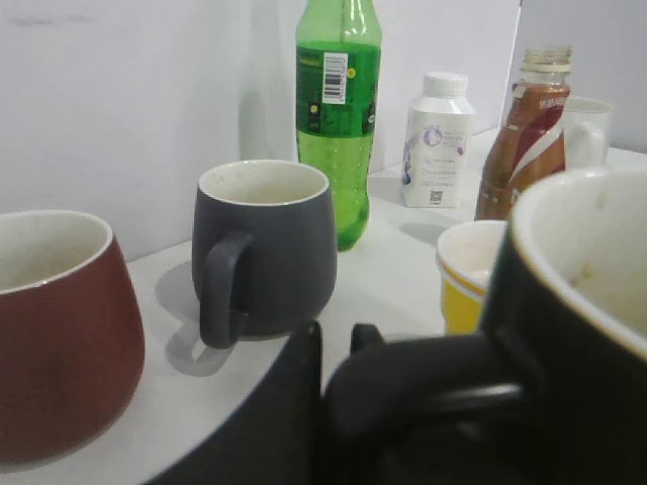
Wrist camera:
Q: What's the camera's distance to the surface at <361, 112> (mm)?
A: 350 mm, roughly.
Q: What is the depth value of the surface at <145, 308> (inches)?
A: I'd say 12.5 in.
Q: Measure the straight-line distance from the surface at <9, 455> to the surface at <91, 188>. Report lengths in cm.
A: Estimated: 18.2 cm.
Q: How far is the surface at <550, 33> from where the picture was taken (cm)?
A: Roughly 72.6 cm.
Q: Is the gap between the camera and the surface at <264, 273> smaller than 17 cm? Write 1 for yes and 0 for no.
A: 0
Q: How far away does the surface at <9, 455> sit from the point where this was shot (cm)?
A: 20.2 cm or so.
